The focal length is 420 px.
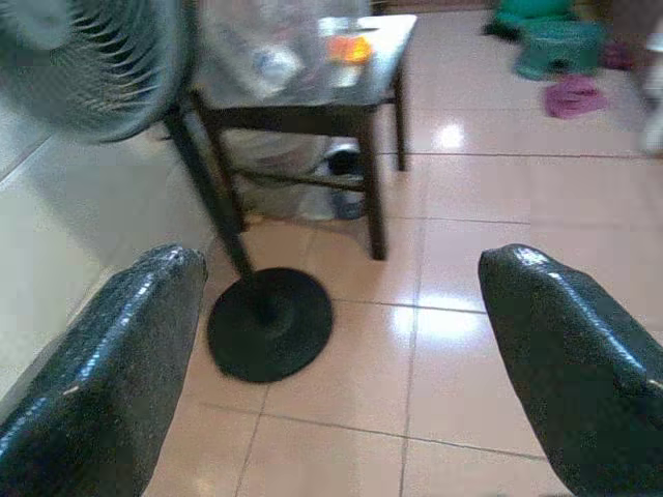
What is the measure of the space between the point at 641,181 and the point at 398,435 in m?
0.823

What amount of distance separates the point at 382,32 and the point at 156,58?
610mm

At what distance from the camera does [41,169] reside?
61.9 cm

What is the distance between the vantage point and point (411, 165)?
3.814ft

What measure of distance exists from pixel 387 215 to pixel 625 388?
3.278 ft

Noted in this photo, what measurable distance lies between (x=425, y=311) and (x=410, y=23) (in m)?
0.609

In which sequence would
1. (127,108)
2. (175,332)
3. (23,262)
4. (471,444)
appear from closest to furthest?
(175,332), (127,108), (23,262), (471,444)

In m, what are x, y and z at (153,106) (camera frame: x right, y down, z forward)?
(-0.171, -0.133, 0.401)

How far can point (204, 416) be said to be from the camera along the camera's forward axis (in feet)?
2.650

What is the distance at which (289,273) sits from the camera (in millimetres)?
956

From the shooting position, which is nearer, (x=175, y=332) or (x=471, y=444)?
(x=175, y=332)

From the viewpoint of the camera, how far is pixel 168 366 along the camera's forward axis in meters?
0.078

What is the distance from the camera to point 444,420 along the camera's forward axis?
0.743 metres

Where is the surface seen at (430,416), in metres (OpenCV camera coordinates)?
(0.176, 0.310, 0.752)

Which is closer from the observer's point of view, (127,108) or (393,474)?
(127,108)

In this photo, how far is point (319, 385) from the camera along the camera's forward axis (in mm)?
813

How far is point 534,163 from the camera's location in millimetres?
1091

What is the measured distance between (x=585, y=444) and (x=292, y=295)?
33.94 inches

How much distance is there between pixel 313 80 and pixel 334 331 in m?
0.491

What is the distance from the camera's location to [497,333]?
9.6cm

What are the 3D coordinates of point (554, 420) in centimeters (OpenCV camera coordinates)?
(3.9, 3.1, 7.4)

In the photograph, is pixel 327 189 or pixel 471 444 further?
pixel 327 189

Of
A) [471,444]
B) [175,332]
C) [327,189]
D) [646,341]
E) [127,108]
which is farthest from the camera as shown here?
[327,189]
